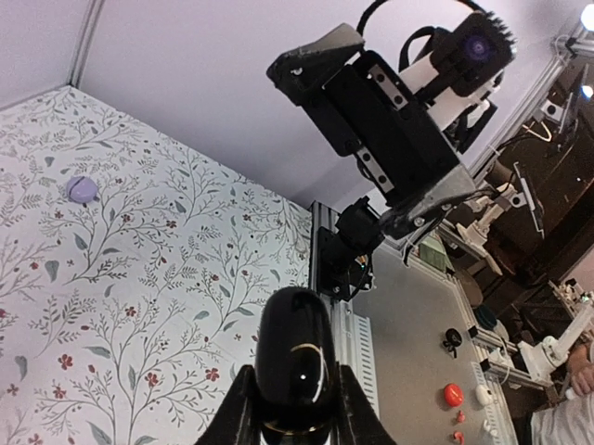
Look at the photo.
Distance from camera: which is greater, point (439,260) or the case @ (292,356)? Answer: Point (439,260)
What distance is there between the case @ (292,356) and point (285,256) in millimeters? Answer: 506 millimetres
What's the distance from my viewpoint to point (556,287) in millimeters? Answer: 2284 millimetres
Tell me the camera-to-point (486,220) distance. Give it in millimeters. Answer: 1241 millimetres
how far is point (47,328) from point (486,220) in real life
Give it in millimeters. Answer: 1501 millimetres
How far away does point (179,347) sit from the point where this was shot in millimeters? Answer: 338 millimetres
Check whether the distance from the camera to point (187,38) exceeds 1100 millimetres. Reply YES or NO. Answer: NO
